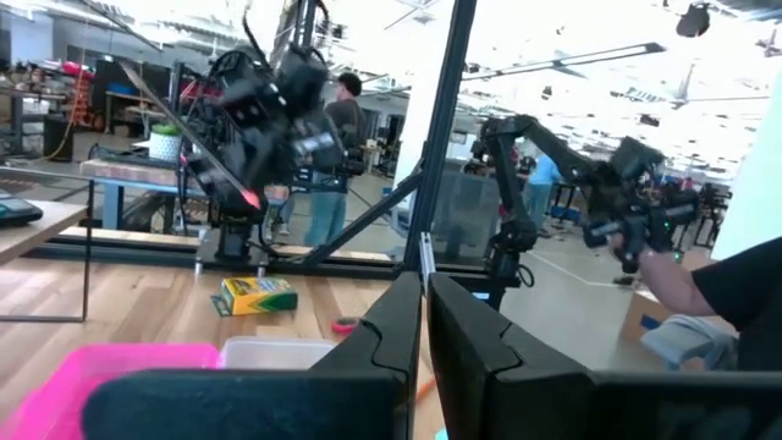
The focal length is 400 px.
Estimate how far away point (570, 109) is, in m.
4.14
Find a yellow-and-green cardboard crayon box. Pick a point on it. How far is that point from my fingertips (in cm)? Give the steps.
Where the fingertips would meet: at (430, 292), depth ≈ 11.0 cm
Yellow-and-green cardboard crayon box: at (251, 295), depth ≈ 57.7 cm
Ahead = object depth − fingertip depth = 57.7 − 11.0 = 46.7 cm
Right of the fingertips ≈ -21.8 cm
Down from the fingertips ≈ 8.5 cm
Total distance = √(ahead² + right² + down²) = √(46.7² + (-21.8)² + 8.5²) = 52.2 cm
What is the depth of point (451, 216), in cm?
277.6
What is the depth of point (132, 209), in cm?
170.0
